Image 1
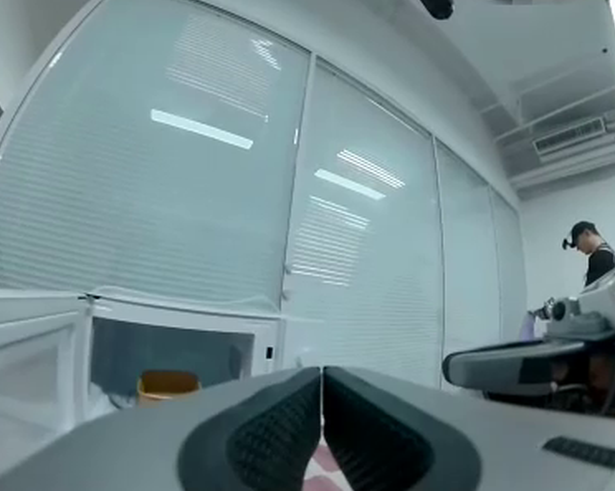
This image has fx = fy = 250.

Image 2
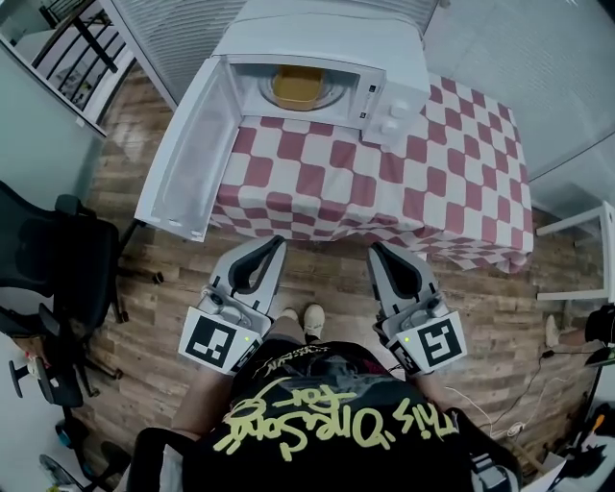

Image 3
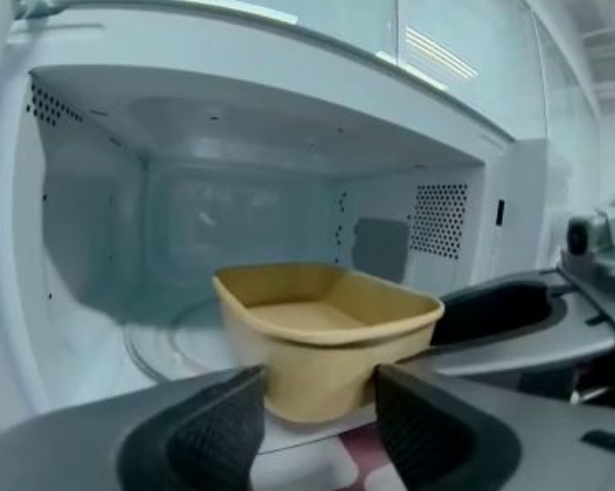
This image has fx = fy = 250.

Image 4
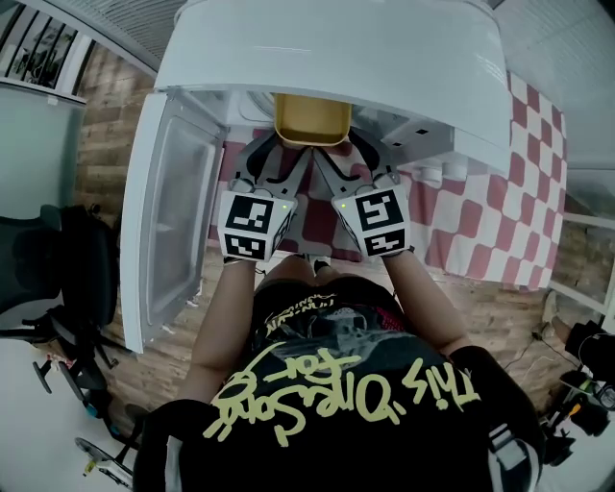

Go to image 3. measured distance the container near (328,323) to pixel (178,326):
0.15m
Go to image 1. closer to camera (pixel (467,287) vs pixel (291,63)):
pixel (291,63)
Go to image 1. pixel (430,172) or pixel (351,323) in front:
pixel (351,323)
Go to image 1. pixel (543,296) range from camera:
2.10m
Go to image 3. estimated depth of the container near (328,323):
0.16m
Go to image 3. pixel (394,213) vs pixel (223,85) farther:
pixel (394,213)
